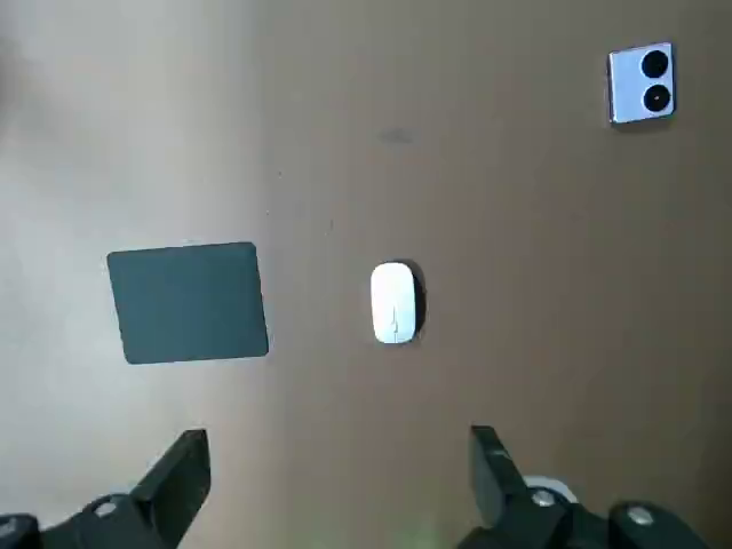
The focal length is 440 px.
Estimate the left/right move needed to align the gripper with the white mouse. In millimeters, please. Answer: Right: 41 mm
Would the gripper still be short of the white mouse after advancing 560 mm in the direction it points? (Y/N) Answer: N
